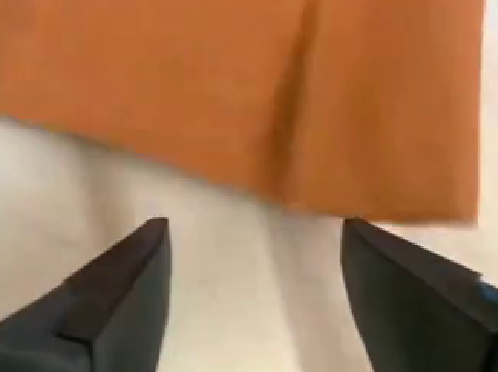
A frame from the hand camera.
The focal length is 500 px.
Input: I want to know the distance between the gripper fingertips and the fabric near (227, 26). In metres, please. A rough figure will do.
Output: about 0.07 metres
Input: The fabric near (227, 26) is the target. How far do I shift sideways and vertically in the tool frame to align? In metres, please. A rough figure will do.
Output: 0.01 metres left and 0.04 metres up
